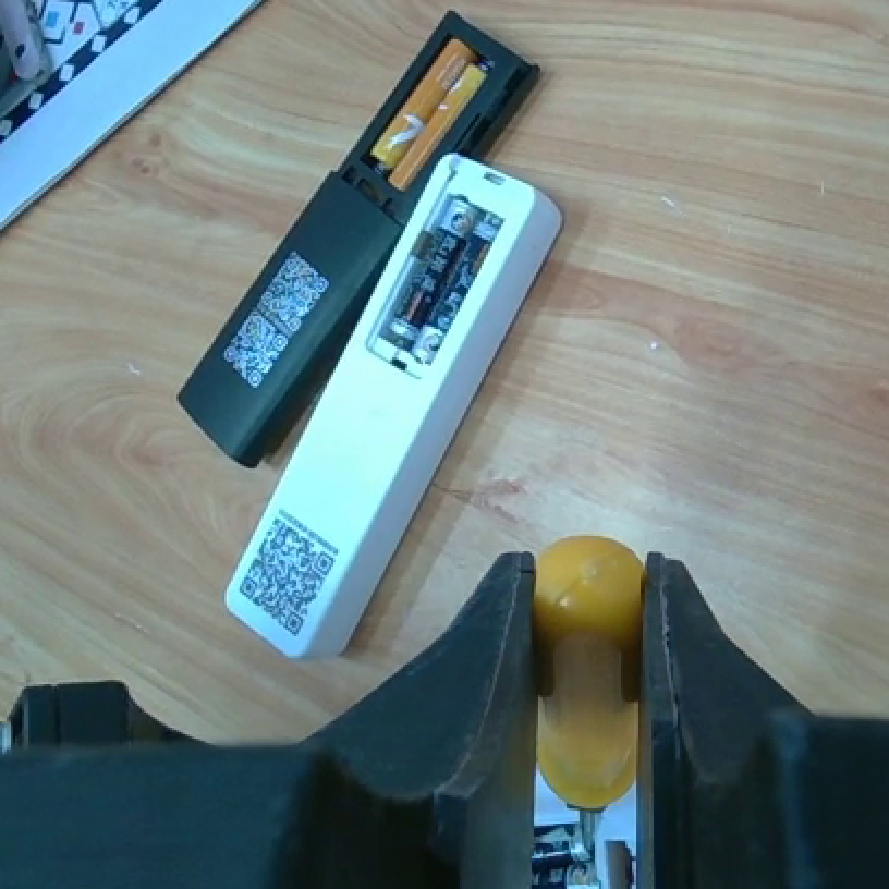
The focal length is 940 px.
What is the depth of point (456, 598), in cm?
27.0
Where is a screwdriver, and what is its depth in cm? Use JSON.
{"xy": [589, 571], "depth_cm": 12.6}
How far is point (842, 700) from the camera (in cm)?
22.6
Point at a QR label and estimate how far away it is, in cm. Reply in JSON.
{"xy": [295, 561], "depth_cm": 26.7}
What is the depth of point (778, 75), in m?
0.251
